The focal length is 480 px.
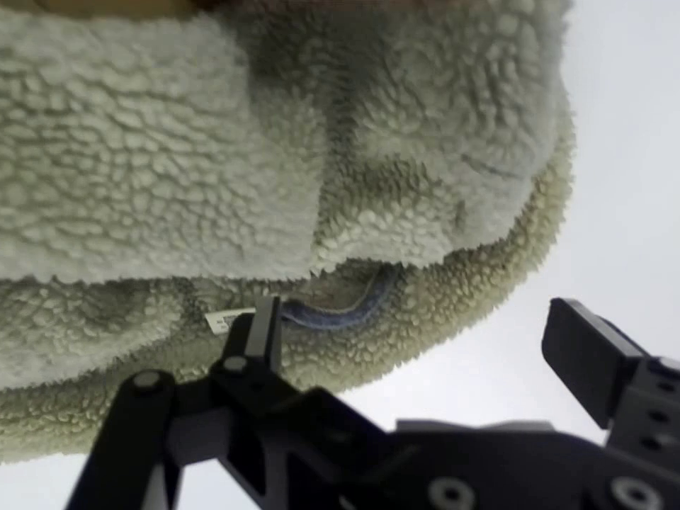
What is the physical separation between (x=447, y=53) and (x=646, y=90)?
191mm

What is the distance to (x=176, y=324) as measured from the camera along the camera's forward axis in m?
0.242

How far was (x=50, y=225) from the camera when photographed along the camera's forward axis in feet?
0.342

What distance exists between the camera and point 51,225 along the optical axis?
0.104 meters

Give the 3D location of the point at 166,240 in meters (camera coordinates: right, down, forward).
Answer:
(-0.047, -0.004, 0.129)

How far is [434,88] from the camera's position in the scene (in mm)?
134

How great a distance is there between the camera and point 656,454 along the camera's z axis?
8.7 cm

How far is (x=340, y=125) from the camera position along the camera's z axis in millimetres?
181

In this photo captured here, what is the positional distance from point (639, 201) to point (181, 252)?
0.904 ft

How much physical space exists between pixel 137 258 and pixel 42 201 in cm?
3.0

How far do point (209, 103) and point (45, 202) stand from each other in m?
0.045

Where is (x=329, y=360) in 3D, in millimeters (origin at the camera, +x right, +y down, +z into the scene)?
(-6, 52, 239)

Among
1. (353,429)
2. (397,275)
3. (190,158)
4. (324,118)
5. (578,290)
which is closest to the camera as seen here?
(353,429)

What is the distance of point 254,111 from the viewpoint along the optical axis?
0.147m

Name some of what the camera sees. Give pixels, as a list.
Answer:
- small white label [222,320]

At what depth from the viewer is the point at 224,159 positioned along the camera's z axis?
126 mm

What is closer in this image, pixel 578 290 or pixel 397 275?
pixel 397 275

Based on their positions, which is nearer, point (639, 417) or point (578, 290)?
point (639, 417)
